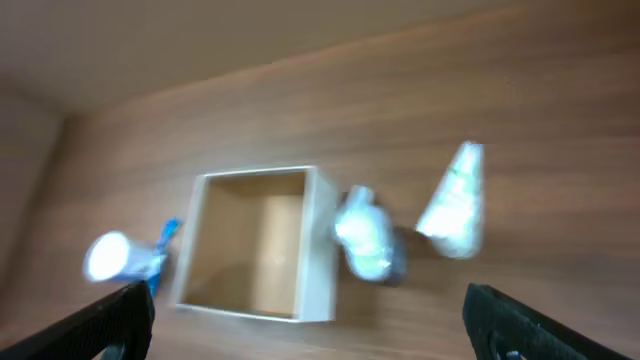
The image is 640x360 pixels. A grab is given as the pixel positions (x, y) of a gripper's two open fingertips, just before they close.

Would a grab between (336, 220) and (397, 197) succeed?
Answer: No

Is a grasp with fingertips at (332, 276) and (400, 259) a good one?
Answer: No

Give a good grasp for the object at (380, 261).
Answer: [[336, 241], [393, 229]]

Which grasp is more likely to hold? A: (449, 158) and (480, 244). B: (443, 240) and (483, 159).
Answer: A

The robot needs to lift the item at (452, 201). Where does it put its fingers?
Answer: [[438, 188], [488, 208]]

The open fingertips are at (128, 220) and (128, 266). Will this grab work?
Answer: No

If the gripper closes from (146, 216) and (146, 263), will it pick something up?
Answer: No

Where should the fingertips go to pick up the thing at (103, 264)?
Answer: [[115, 286], [132, 233]]

